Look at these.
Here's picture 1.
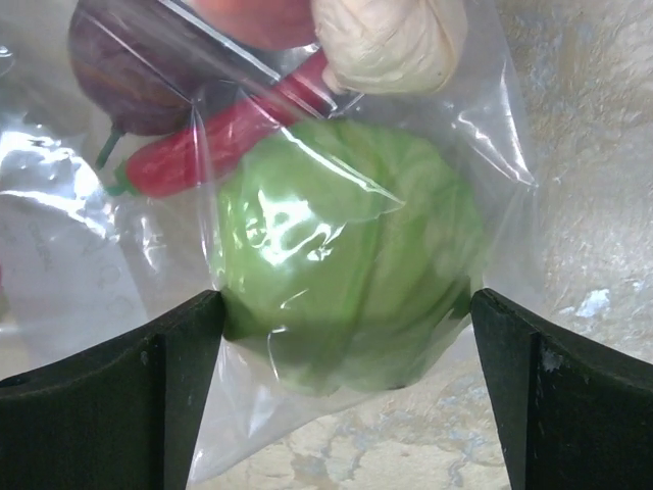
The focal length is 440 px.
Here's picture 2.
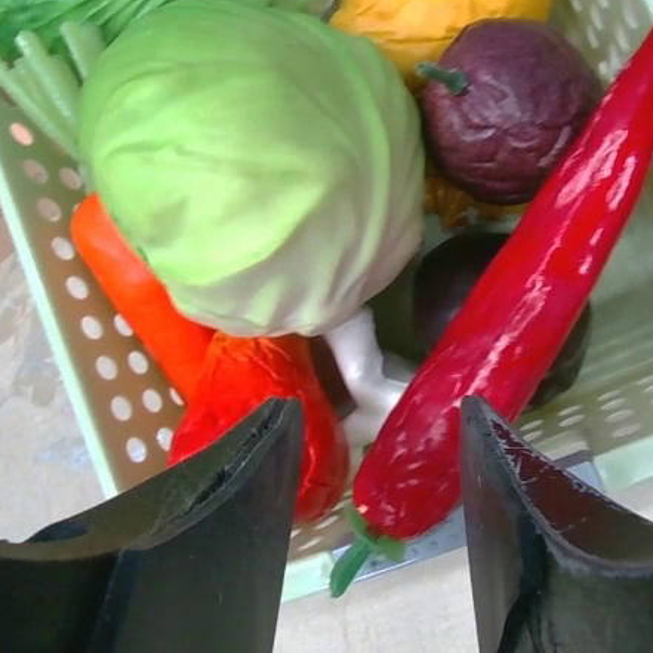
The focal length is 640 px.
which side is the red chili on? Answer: right
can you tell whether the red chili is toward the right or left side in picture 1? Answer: left
